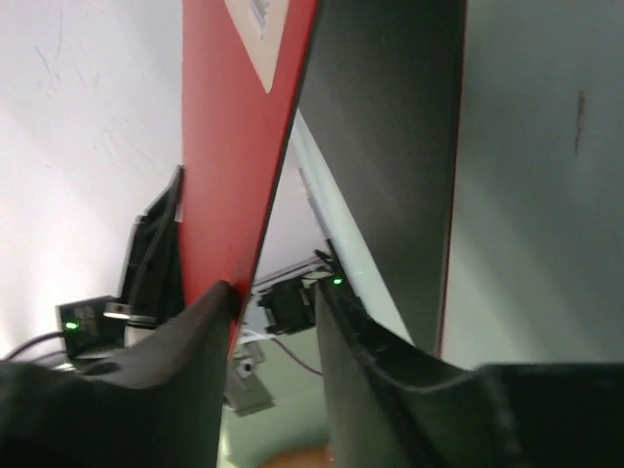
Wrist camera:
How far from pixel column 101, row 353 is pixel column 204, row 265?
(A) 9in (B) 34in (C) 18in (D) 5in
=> A
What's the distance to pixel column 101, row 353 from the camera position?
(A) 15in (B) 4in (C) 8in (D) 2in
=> A
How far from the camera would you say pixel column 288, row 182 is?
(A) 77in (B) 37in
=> B
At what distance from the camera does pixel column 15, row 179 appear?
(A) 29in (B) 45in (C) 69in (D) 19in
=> A
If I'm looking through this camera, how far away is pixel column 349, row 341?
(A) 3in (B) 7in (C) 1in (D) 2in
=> A
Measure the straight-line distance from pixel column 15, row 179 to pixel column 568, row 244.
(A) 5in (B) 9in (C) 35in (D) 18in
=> C
